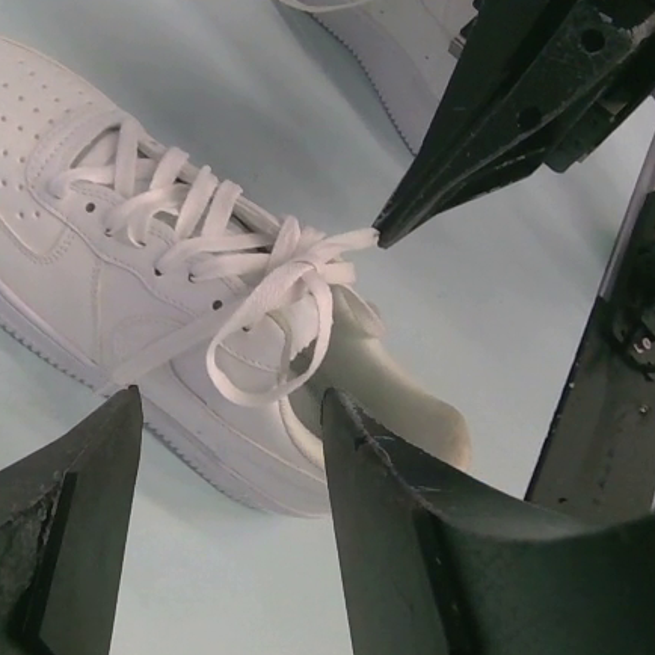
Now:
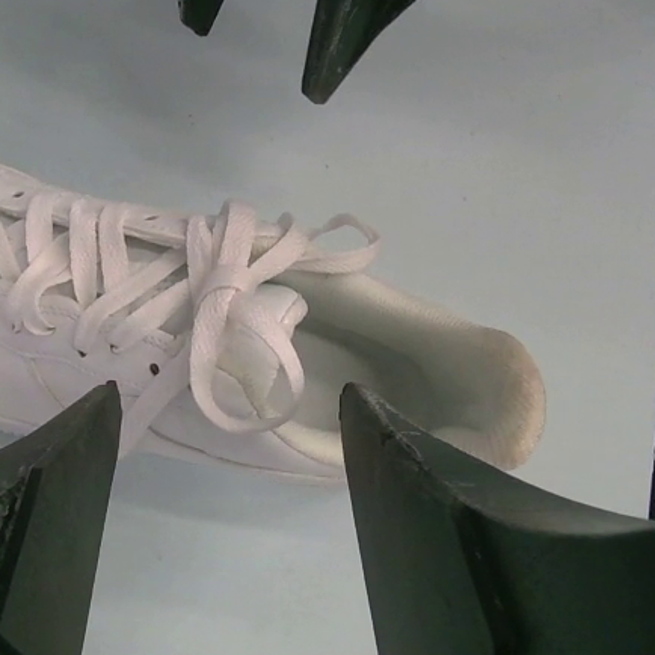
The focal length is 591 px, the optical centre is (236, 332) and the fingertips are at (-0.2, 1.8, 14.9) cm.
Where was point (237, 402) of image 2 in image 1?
[272, 354]
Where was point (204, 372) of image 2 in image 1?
[266, 315]
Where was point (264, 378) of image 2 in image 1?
[301, 342]
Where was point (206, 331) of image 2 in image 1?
[274, 287]
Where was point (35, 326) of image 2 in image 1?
[133, 236]
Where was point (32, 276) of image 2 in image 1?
[148, 200]
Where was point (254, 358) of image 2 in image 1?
[303, 322]
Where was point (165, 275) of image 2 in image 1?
[248, 246]
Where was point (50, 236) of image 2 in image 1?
[173, 180]
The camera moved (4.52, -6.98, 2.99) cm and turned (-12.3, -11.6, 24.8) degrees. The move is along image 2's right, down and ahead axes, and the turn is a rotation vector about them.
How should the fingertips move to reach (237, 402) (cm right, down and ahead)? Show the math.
Same point in image 1: (272, 354)
Lens distortion: small
Without the rotation = (272, 354) rotated by (12.3, 11.6, -24.8) degrees = (372, 183)
Disparity in y = 183 - 402 = -219 px
Pixels from centre = 183 - 332 = -149 px
Depth = (focal length * move down - pixels from centre * move ahead) / disparity = (591 * (-6.98) - (-149) * 2.99) / (-219) = (-4125.18 - (-445.51)) / (-219) = -3679.67 / (-219) = 16.8 cm
Right of the camera = (x - centre x) * depth / focal length = (237 - 236) * 16.8 / 591 = 0.0 cm
Down from the camera = (y - centre y) * depth / focal length = (402 - 332) * 16.8 / 591 = 2.0 cm
Offset = (right, down, depth) - fingertips = (0.0, 2.0, 16.8) - (-0.2, 1.8, 14.9) = (0.2, 0.2, 1.9) cm
Between the fingers? maybe
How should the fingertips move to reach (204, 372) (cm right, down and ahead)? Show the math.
Same point in image 1: (266, 315)
Lens distortion: small
Without the rotation = (266, 315) rotated by (12.3, 11.6, -24.8) degrees = (349, 148)
Disparity in y = 148 - 372 = -224 px
Pixels from centre = 148 - 332 = -184 px
Depth = (focal length * move down - pixels from centre * move ahead) / disparity = (591 * (-6.98) - (-184) * 2.99) / (-224) = (-4125.18 - (-550.16)) / (-224) = -3575.02 / (-224) = 16.0 cm
Right of the camera = (x - centre x) * depth / focal length = (204 - 236) * 16.0 / 591 = -0.9 cm
Down from the camera = (y - centre y) * depth / focal length = (372 - 332) * 16.0 / 591 = 1.1 cm
Offset = (right, down, depth) - fingertips = (-0.9, 1.1, 16.0) - (-0.2, 1.8, 14.9) = (-0.7, -0.7, 1.1) cm
Between the fingers? maybe
